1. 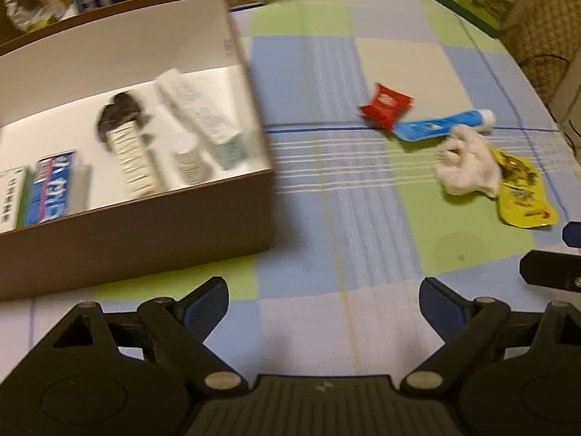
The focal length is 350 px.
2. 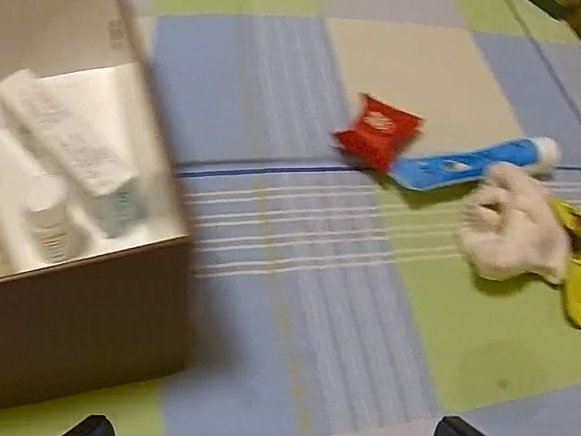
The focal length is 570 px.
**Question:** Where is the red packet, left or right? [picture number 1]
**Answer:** right

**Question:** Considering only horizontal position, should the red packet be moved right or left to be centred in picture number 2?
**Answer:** left

